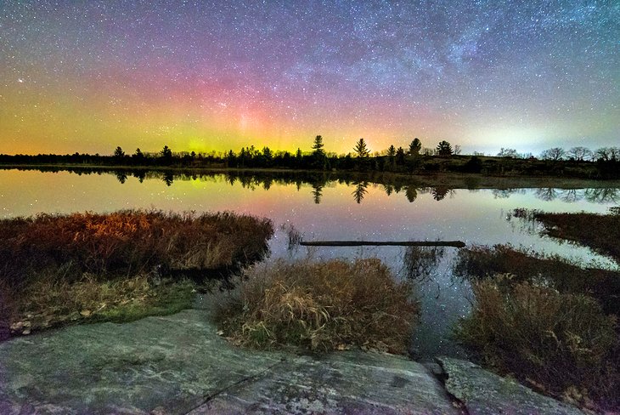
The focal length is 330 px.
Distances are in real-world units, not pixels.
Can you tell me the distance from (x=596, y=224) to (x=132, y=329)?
32.8 meters

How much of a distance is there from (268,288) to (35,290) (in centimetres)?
636

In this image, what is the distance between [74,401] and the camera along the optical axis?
15.4 ft

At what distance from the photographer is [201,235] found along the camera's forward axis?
16.4 metres

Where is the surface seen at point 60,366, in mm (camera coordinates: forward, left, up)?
(5551, 4177, -2668)

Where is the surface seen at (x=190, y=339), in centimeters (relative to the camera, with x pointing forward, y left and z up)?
(709, 255, -282)

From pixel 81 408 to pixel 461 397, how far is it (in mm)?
5817

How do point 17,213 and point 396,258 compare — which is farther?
point 17,213

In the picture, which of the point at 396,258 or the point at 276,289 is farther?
the point at 396,258

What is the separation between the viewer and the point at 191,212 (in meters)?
23.8

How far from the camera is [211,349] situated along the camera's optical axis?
670cm

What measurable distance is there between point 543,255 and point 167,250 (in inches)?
732

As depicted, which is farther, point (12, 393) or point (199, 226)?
point (199, 226)

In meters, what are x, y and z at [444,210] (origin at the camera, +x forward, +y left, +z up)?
(37.22, -15.12, -0.33)

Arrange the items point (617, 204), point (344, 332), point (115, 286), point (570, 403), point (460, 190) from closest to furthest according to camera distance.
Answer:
point (570, 403)
point (344, 332)
point (115, 286)
point (617, 204)
point (460, 190)

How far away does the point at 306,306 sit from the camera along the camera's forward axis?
309 inches

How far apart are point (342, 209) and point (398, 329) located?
90.8 ft

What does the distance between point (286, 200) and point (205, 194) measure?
12.9 metres

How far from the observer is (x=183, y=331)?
7.55 meters

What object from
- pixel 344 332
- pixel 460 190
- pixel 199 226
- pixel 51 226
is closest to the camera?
pixel 344 332

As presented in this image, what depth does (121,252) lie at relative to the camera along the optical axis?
42.9 ft

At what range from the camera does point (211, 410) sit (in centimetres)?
474

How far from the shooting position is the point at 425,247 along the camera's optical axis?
1891cm
